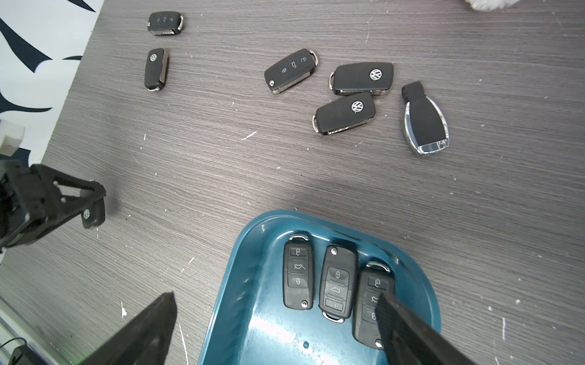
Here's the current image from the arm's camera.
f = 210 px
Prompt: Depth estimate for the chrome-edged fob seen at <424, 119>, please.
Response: The depth is 21.9 cm.

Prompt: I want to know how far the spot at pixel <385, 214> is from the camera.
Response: The depth is 22.5 cm.

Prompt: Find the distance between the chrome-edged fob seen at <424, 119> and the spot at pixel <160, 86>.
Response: My estimate is 37.7 cm.

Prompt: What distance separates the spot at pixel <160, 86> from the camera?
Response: I'd say 33.0 cm.

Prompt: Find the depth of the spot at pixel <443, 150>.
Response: Roughly 22.3 cm from the viewpoint.

